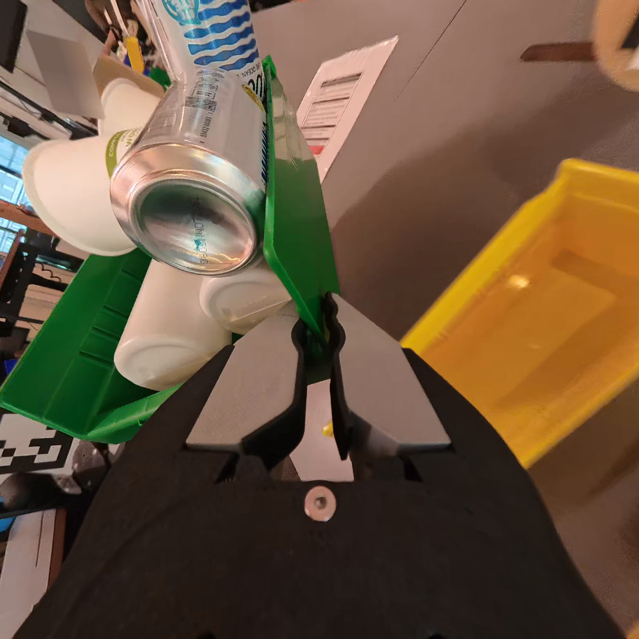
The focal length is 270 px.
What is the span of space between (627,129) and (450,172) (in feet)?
0.499

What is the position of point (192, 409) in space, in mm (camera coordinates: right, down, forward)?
(-34, 24, 72)

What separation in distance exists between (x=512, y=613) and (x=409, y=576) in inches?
0.56

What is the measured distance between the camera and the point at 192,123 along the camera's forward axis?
100 millimetres

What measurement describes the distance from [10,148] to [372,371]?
25.528 ft

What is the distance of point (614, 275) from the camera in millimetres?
227

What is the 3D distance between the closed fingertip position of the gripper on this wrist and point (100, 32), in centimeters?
819.2

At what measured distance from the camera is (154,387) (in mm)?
183

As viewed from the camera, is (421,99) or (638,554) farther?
(421,99)

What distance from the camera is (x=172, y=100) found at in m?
0.112

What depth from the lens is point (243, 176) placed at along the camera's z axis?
9.9 cm

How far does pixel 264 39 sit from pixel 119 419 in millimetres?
1208

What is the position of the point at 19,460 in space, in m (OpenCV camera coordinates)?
(-0.679, 0.318, 0.607)

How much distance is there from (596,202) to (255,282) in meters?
0.239

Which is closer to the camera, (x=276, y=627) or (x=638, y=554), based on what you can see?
(x=276, y=627)

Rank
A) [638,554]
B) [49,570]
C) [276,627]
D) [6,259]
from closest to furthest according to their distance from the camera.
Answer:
[276,627] → [638,554] → [49,570] → [6,259]

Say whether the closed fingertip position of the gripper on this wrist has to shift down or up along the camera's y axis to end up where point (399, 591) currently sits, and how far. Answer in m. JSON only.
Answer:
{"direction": "down", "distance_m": 0.055}

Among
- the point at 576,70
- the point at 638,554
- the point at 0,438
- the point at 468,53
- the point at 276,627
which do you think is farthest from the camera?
the point at 0,438

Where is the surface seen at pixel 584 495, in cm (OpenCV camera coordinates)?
(20.3, 13.5, 20.6)

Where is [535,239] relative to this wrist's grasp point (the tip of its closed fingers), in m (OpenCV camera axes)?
(0.175, -0.051, 0.065)

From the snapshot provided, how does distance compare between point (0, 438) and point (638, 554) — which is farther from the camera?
point (0, 438)

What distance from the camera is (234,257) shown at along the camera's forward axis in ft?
0.387

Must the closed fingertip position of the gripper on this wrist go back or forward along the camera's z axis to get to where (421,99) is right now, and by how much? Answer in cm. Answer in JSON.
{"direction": "forward", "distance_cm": 25.5}

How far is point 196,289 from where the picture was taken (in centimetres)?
18.2

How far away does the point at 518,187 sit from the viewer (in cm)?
29.2

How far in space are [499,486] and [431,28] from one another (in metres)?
0.641

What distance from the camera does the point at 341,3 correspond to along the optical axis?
0.626m
